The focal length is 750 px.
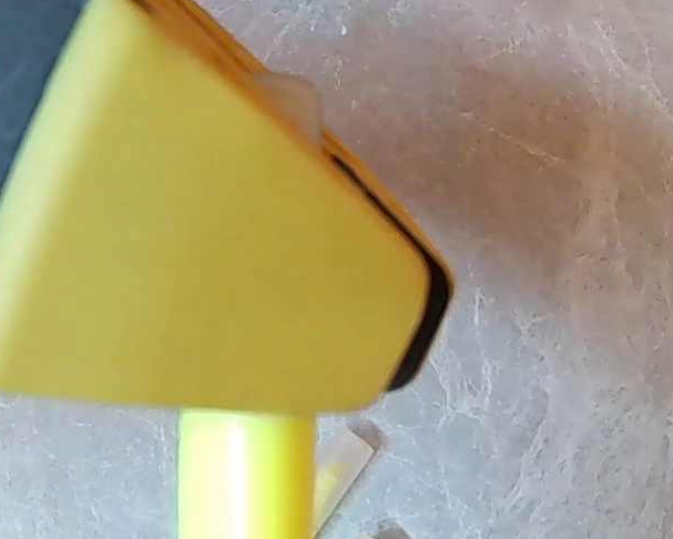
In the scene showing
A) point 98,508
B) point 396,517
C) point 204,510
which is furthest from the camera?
point 98,508

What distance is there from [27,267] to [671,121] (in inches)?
12.49

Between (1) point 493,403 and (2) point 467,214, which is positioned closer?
(1) point 493,403

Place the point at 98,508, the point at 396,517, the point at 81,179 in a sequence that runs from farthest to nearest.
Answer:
the point at 98,508, the point at 396,517, the point at 81,179

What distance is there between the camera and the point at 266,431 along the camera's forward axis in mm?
75

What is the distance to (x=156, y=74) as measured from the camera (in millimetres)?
53

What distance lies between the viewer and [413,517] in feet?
0.807

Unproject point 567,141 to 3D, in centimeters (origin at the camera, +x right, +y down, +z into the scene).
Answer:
(10.5, -5.5, 31.9)

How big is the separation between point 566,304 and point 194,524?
22.6 centimetres

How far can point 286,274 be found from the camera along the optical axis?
61 millimetres

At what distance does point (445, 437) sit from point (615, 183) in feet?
0.427

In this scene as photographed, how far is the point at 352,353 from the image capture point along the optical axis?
0.215 feet

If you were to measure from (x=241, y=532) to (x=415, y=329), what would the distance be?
2.8 centimetres

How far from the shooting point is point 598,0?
0.367m

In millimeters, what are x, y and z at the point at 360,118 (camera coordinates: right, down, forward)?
(13, -74, 363)

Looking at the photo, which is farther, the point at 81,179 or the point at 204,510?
the point at 204,510

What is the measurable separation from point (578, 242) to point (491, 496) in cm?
10.8

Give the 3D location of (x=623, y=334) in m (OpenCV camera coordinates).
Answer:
(0.108, 0.025, 0.262)

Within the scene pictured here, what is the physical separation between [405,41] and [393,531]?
0.835 feet

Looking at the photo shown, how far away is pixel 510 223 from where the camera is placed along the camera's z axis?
30.3cm

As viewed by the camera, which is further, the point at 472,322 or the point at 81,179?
the point at 472,322

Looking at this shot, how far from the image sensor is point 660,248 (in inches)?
10.87

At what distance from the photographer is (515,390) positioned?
26.2 centimetres
